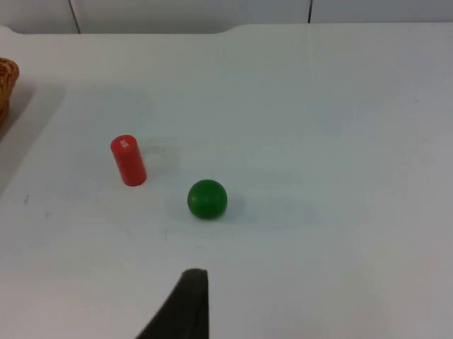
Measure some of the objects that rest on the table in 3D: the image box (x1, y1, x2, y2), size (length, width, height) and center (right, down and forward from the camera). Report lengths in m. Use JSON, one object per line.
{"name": "green ball", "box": [187, 179, 227, 219], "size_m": [0.039, 0.033, 0.036], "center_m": [-0.020, 0.037, 0.465]}
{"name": "red cylinder", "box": [110, 135, 147, 186], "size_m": [0.028, 0.023, 0.060], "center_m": [-0.110, -0.006, 0.493]}

